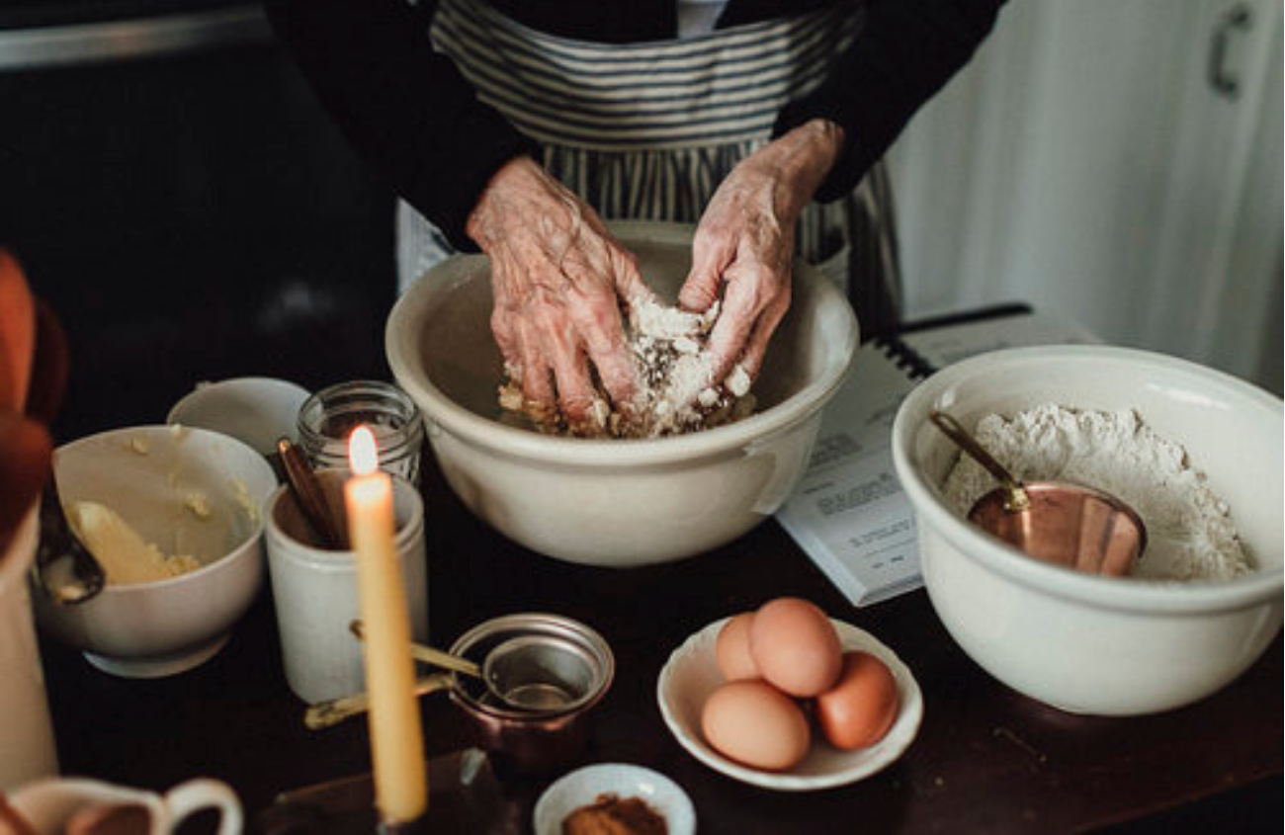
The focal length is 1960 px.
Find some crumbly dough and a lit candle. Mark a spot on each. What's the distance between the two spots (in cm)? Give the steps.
Crumbly dough: at (656, 383), depth ≈ 118.4 cm
Lit candle: at (385, 638), depth ≈ 90.3 cm
Gap across the image ≈ 17.6 cm
Depth gap = 118.4 − 90.3 = 28.1 cm
Straight-line distance = √(gap across the image² + depth gap²) = √(17.6² + 28.1²) = 33.2 cm
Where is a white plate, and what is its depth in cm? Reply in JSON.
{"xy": [820, 757], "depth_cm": 103.6}
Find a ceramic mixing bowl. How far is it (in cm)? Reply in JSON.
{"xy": [621, 470], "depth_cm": 109.0}
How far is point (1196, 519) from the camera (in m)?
1.12
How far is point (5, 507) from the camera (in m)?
0.91
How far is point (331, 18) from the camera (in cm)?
130.7
